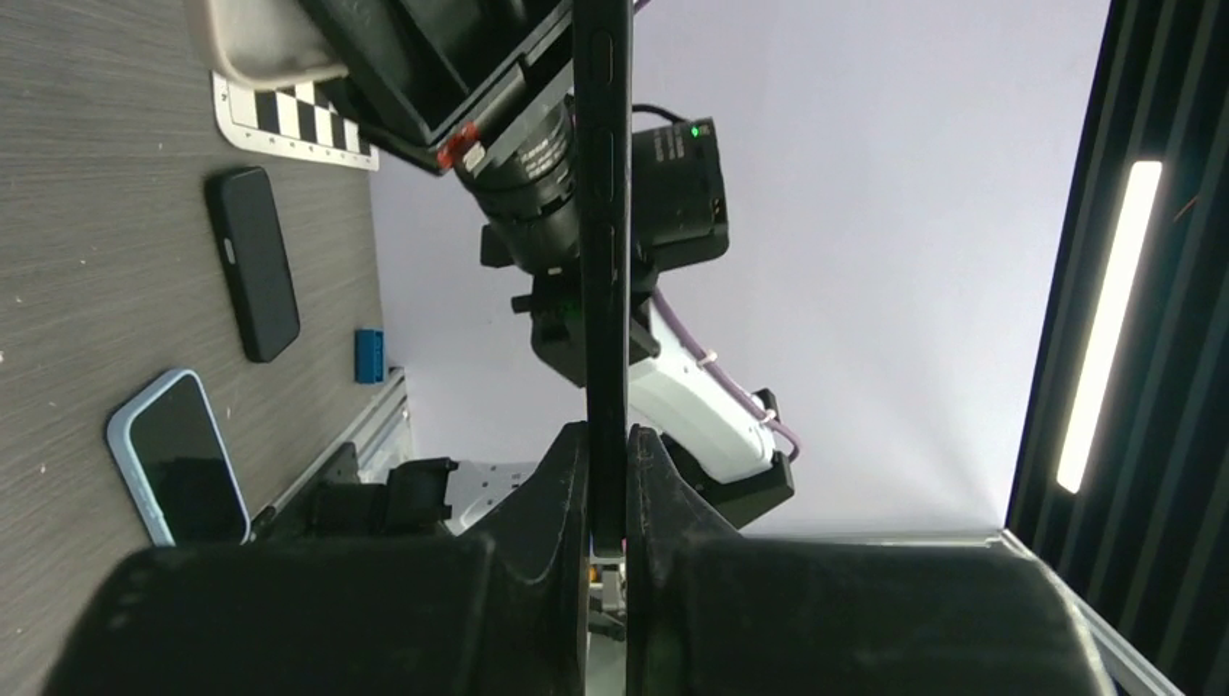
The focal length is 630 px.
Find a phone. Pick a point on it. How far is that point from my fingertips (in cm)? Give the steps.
Where the fingertips would meet: pixel (601, 426), depth ≈ 14.9 cm
Phone: pixel (241, 203), depth ≈ 47.4 cm
Ahead = object depth - fingertip depth = 47.4 - 14.9 = 32.5 cm
Right of the fingertips ≈ -28.2 cm
Down from the fingertips ≈ -13.0 cm
Total distance = √(ahead² + right² + down²) = √(32.5² + (-28.2)² + (-13.0)²) = 44.9 cm
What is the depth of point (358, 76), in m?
0.19
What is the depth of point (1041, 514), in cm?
253.2
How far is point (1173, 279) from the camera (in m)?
1.93
